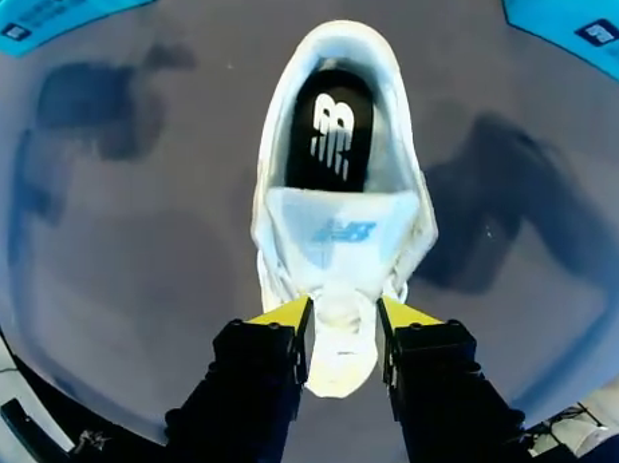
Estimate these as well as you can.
- Raising the minimum range of a depth filter until one of the dark insole or the shoe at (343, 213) is dropped, which goes first?
= the shoe
- With a single light equally far from each, which of the tongue or the shoe would shade a tinier patch of the surface behind it?
= the tongue
- Would a student be correct in claiming the camera is closer to the dark insole than to the shoe?
= no
- Shooting from very close at one fixed distance, which of the tongue or the shoe would need fewer photos stitched together to cover all of it?
= the tongue
